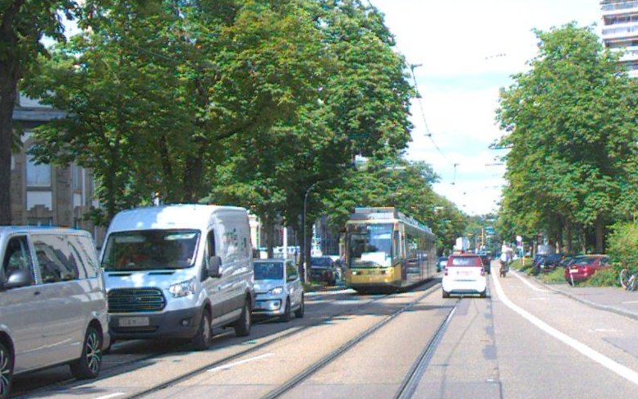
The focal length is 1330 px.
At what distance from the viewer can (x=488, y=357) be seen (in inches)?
760

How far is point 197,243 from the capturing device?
23.3m

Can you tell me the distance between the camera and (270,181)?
207 feet

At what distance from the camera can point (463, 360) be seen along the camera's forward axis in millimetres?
18557

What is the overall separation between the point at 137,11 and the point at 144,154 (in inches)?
320

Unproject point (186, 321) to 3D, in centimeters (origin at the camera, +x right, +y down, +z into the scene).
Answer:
(-217, 192, 2192)

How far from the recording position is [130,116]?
1454 inches

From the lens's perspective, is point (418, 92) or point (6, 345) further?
point (418, 92)

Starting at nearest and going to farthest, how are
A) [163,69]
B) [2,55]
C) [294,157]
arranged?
[2,55], [163,69], [294,157]

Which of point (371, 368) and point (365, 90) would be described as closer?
point (371, 368)

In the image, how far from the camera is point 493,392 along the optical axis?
569 inches

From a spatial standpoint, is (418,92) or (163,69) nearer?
(163,69)

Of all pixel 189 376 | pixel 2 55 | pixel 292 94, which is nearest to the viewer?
pixel 189 376

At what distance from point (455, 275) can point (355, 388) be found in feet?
104

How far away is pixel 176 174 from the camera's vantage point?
45999 millimetres

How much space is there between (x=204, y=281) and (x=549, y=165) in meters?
51.0

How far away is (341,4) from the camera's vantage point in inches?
2995

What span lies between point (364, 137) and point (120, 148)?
35116 mm

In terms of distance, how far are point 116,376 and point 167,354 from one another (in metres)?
4.04

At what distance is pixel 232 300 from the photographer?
81.3ft

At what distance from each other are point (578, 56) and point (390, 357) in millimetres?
56938

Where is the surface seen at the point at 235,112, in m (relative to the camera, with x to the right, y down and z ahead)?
(-2.71, -2.68, 43.63)

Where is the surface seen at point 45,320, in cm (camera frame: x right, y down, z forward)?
(-325, 137, 1596)
